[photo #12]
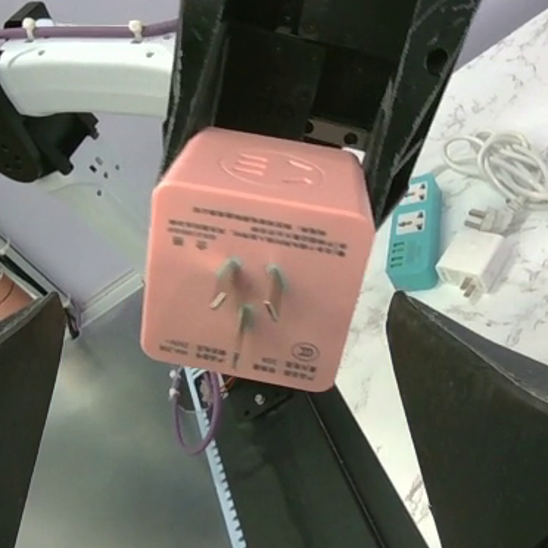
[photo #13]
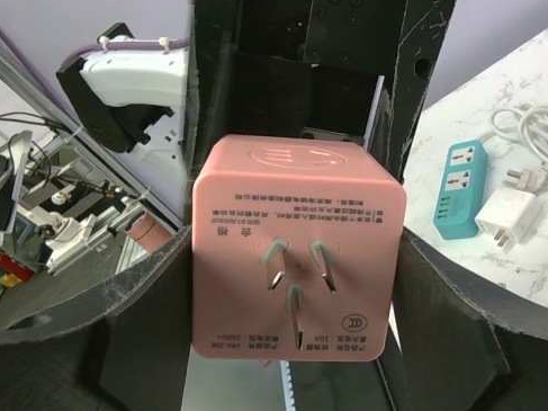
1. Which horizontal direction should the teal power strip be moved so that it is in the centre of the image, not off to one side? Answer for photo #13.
left
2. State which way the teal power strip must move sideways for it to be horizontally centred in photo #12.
left
